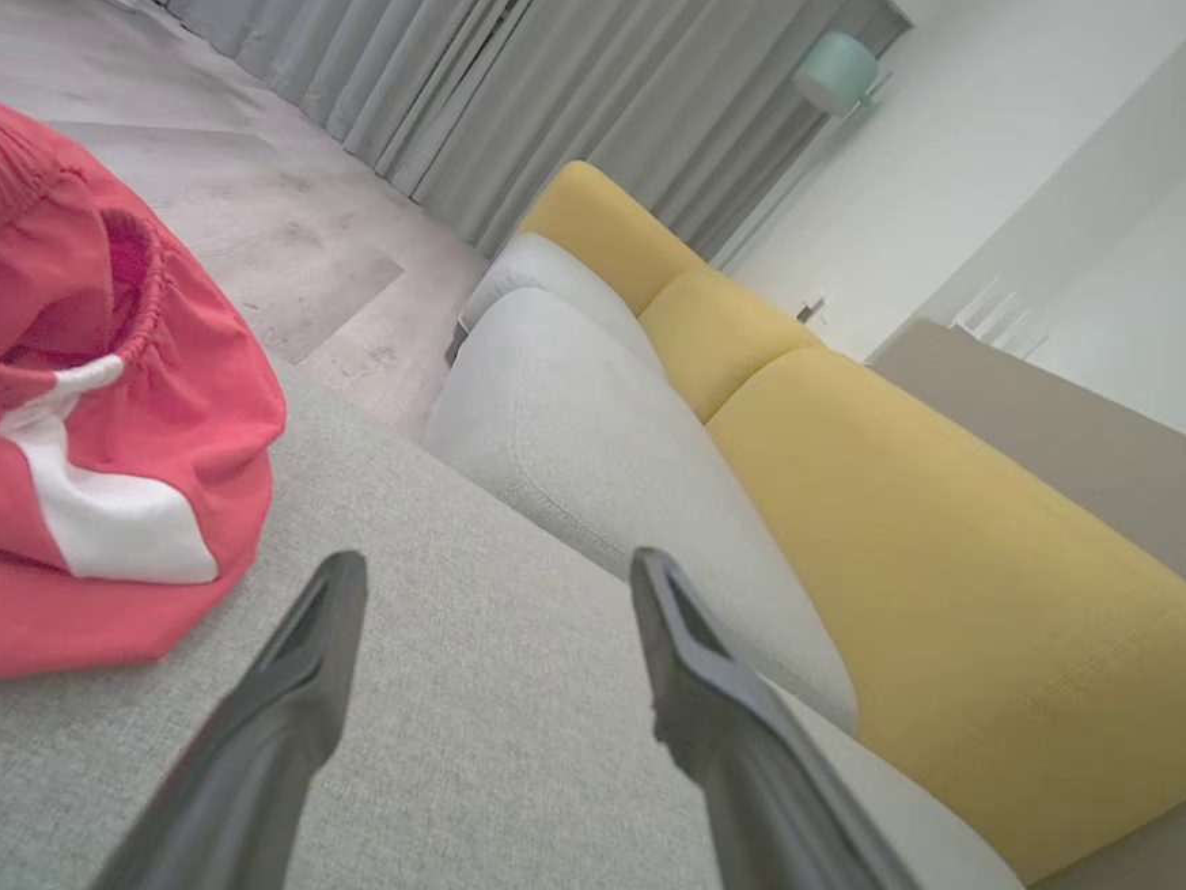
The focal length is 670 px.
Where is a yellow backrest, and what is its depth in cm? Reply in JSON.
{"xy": [1053, 675], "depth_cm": 69.9}
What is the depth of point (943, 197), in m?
1.96
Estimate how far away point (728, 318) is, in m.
1.97
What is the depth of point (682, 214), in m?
3.43
